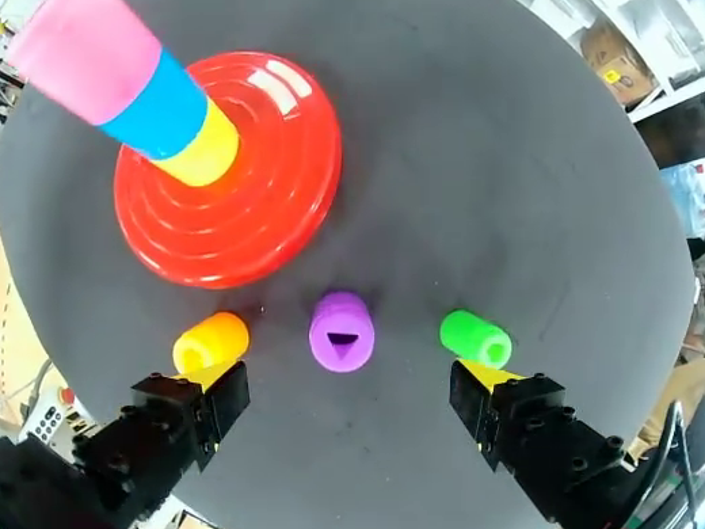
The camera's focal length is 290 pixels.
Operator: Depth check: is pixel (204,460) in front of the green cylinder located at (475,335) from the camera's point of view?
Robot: yes
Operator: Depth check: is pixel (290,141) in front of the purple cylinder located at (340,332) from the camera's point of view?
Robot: no
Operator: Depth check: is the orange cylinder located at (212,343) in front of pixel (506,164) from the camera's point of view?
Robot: yes
